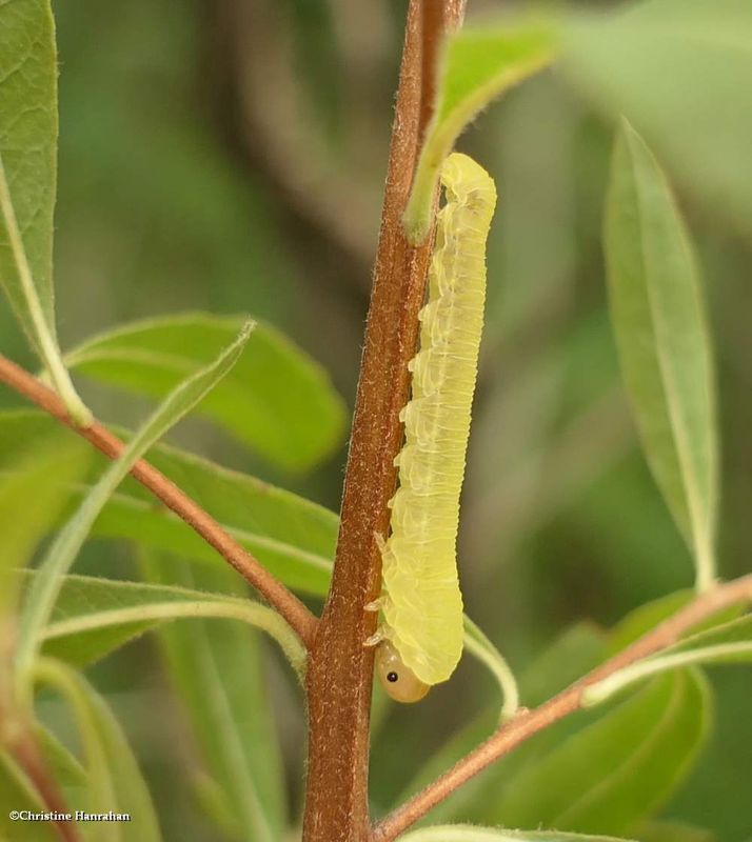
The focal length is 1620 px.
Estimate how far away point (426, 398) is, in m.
0.087
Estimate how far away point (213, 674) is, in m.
0.097
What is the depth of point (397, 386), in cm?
6.8
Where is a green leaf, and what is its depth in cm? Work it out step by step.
Position in the image: (665, 343)
Edge pixels: (624, 122), (706, 586)
Apparent size = √((706 - 624)² + (586 - 122)²) = 471 px
True size ≈ 2.4 cm
Depth = focal length × true size / apparent size = 1620 × 2.4 / 471 = 8.3 cm
